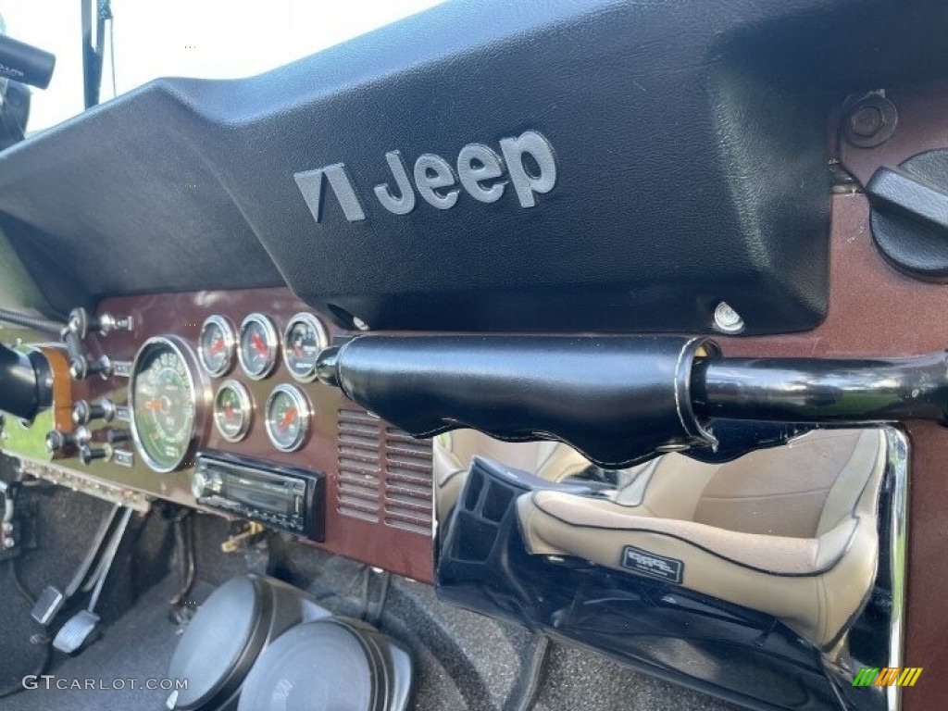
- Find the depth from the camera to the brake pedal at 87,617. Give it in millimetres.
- 1508 mm
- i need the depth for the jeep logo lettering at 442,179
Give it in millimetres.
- 734 mm
